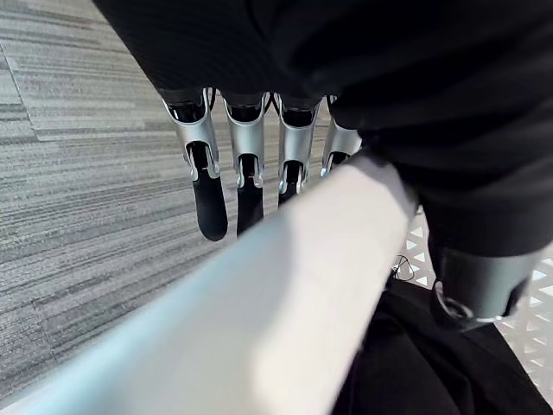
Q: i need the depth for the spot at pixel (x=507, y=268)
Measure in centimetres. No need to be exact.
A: 7 centimetres, roughly.
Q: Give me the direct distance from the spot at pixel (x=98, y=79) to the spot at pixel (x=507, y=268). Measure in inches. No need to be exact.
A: Looks like 36 inches.
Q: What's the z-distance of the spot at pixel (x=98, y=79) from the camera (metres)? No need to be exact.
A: It's 0.70 metres away.
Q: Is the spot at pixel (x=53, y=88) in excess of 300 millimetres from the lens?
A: yep
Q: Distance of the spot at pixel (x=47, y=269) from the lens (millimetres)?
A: That's 481 millimetres.
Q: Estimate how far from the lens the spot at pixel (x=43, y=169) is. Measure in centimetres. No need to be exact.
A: The camera is 54 centimetres from the spot at pixel (x=43, y=169).
